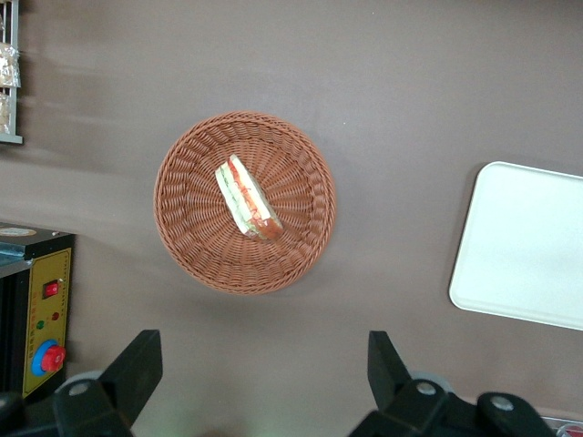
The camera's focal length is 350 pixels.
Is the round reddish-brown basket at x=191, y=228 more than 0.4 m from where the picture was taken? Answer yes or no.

Yes

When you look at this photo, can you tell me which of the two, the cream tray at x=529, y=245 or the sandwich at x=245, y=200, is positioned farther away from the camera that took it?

The cream tray

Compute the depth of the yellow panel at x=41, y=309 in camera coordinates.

0.563 m

